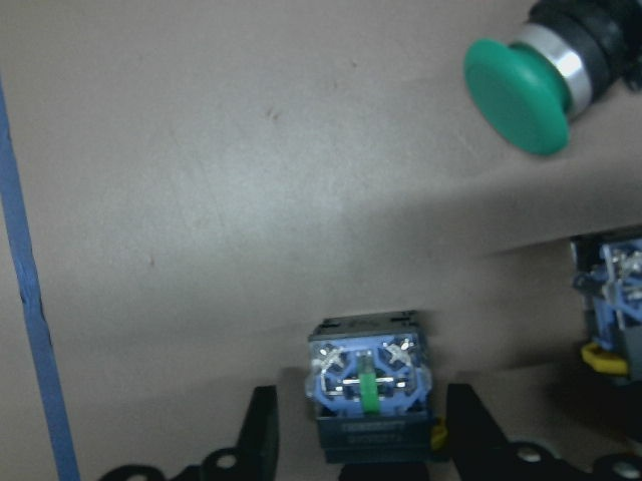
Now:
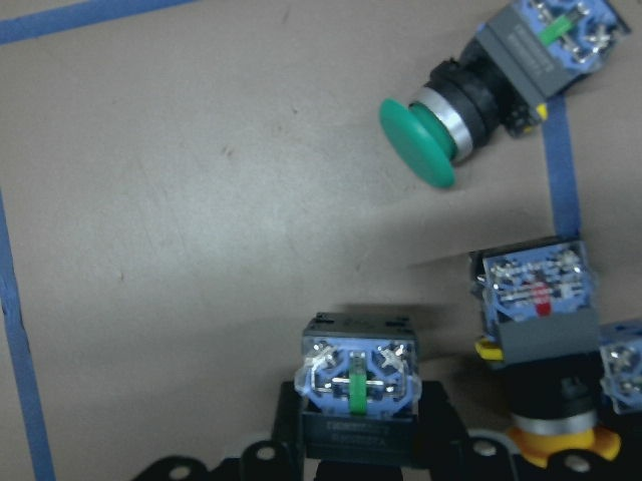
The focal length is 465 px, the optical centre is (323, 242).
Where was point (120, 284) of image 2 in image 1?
[150, 270]
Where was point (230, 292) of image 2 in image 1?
[275, 281]
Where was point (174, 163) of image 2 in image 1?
[210, 130]
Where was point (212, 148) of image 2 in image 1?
[255, 111]
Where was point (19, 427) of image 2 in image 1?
[41, 428]
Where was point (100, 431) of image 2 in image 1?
[129, 436]
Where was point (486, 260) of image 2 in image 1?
[606, 246]
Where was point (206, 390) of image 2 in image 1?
[247, 394]
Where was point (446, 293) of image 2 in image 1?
[540, 286]
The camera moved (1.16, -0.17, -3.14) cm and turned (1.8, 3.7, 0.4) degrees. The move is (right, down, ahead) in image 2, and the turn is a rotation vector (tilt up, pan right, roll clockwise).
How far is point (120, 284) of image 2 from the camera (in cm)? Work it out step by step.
Same point in image 1: (150, 270)
Lens distortion: small
Corrected for the turn = (150, 270) rotated by (-1.8, -3.7, -0.4) degrees = (115, 287)
Disparity in x = 115 − 120 = -5 px, too small to triangulate
Depth by eye ≈ 20.3 cm
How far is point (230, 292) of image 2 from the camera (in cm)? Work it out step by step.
Same point in image 1: (275, 281)
Lens distortion: small
Corrected for the turn = (275, 281) rotated by (-1.8, -3.7, -0.4) degrees = (245, 297)
Disparity in x = 245 − 230 = 15 px
Pixels from centre = 245 − 323 = -78 px
Depth = (focal length × move right − pixels from centre × move ahead) ÷ disparity = (465 × 1.16 − (-78) × (-3.14)) ÷ 15 = (539.4 − 244.92) ÷ 15 = 294.48 ÷ 15 = 19.6 cm
